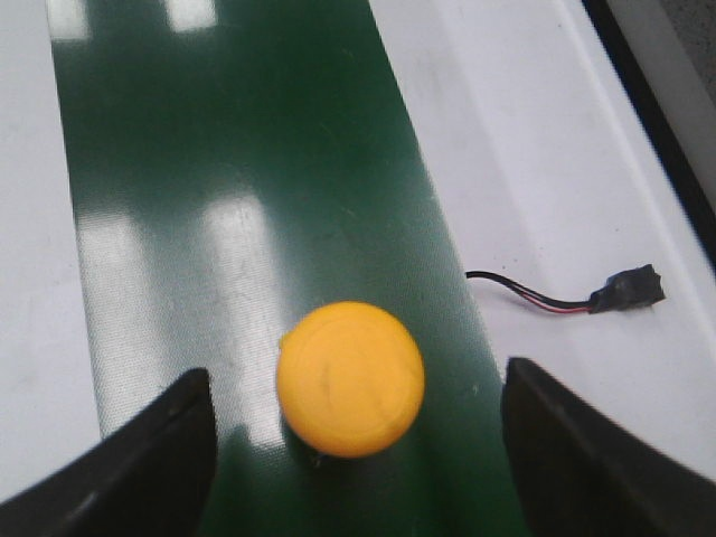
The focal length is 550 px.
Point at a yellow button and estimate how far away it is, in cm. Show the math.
Position in the image: (349, 379)
Opposite edges: (351, 301), (351, 458)
Size in pixels = 458 - 301 = 157 px
Real size ≈ 4.1 cm
Depth = focal length * real size / size in pixels = 550 * 4.1 / 157 = 14.4 cm
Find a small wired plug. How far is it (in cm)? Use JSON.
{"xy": [627, 291], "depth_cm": 30.4}
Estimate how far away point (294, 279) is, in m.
0.217
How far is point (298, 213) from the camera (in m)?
0.228
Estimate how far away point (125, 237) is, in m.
0.215
